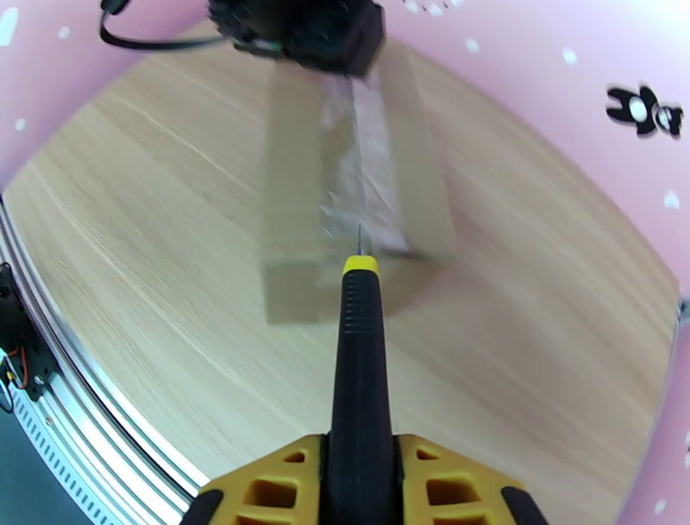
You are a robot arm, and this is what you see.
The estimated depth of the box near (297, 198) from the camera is 0.221 meters.
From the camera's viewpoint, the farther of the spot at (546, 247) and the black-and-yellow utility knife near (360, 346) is the spot at (546, 247).
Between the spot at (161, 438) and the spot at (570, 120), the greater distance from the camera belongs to the spot at (570, 120).
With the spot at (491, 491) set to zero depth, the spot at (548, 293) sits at 0.378 meters.
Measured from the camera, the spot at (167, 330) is 0.342 meters away.
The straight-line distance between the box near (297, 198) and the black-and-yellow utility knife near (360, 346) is 0.146 meters.
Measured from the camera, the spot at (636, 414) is 0.398 meters away.
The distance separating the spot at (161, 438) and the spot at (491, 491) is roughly 0.356 meters.
